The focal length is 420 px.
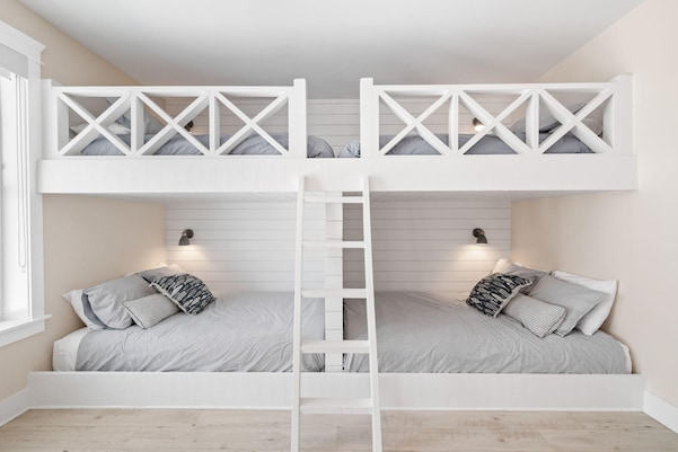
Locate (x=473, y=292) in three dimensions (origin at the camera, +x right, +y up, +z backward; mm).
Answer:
(1128, -558, -3521)

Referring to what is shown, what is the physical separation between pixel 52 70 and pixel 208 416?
2.45 m

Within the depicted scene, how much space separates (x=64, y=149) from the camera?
2591mm

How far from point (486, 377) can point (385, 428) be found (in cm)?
70

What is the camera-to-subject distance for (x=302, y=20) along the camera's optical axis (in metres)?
2.71

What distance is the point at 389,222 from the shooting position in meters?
4.31

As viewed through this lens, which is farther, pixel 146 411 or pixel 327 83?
pixel 327 83

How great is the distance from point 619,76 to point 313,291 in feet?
7.55

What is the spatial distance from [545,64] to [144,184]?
10.6 feet

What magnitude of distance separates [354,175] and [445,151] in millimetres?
559

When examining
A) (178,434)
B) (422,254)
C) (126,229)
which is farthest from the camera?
(422,254)

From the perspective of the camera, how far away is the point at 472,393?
253 cm

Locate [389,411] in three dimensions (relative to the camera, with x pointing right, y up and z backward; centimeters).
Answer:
(31, -112, -253)

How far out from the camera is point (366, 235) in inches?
93.0

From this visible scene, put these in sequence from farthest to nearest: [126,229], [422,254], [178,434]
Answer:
[422,254] > [126,229] > [178,434]

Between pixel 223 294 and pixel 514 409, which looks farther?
pixel 223 294

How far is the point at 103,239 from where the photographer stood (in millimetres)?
3292

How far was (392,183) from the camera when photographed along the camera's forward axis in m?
2.50

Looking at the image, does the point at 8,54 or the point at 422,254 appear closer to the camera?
the point at 8,54

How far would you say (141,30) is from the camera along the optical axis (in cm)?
285

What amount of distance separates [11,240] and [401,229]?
315 cm

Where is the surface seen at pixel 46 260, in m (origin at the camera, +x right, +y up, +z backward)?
(-1.87, -0.22, -2.69)

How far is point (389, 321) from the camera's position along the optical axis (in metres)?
2.95
